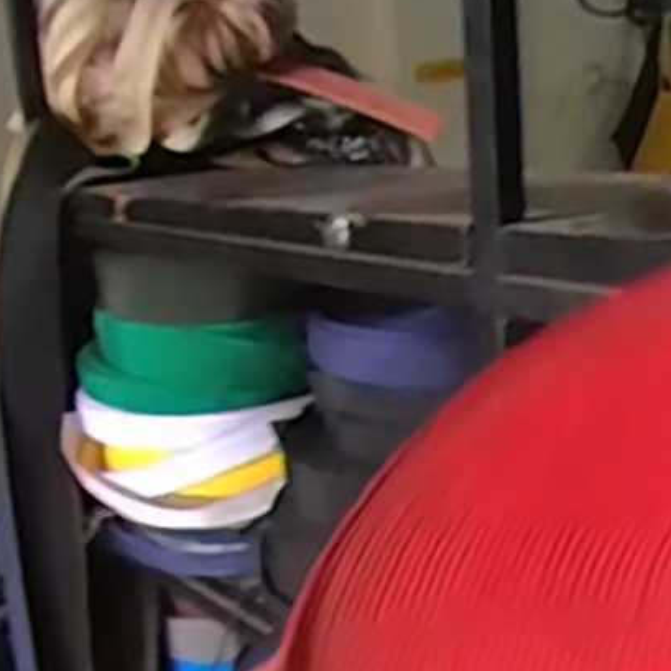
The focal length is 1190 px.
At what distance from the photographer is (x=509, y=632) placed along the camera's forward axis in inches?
8.84

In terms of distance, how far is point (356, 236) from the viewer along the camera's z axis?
0.626 metres

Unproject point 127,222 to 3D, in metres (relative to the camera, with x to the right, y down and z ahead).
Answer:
(-0.146, -0.079, 0.860)

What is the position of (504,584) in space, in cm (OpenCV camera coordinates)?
(3.4, 5.0, 23.4)

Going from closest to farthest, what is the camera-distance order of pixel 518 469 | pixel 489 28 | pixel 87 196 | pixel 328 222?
pixel 518 469 → pixel 489 28 → pixel 328 222 → pixel 87 196

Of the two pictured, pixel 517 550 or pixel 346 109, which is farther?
pixel 346 109

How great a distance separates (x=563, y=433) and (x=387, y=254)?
1.229ft

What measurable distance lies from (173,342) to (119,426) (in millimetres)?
81

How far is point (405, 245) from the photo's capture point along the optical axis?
63.2 cm

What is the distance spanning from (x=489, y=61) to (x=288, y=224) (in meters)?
0.207

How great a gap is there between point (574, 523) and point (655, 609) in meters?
0.029

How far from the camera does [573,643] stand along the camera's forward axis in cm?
21.9

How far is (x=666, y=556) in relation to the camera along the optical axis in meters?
0.230

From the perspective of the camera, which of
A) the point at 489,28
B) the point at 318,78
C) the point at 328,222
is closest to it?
the point at 489,28

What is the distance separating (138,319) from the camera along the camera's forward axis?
2.926 feet

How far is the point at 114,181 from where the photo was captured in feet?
3.069

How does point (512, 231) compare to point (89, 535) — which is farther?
point (89, 535)

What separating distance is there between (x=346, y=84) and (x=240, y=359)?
286 mm

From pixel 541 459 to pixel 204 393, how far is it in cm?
63.1

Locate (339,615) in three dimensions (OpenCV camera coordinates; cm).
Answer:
(0.1, 5.6, 23.7)

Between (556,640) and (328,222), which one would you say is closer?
(556,640)

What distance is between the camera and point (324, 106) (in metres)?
1.015

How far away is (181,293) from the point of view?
907 mm
